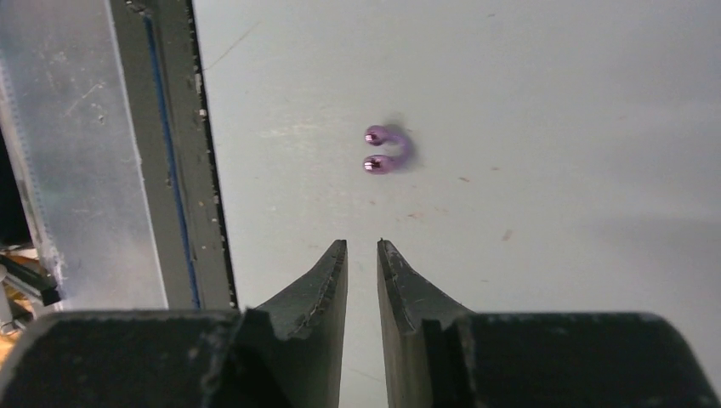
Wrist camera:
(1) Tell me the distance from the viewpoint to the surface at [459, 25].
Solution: 184 mm.
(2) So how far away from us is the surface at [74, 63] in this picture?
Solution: 417 mm.
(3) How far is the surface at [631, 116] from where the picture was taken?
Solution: 155 mm.
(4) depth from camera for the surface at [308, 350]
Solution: 48 mm.
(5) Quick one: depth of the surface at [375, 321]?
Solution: 258 mm.
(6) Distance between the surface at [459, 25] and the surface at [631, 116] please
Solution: 90 mm.
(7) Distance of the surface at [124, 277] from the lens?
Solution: 472 mm.
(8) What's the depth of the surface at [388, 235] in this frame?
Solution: 236 mm.
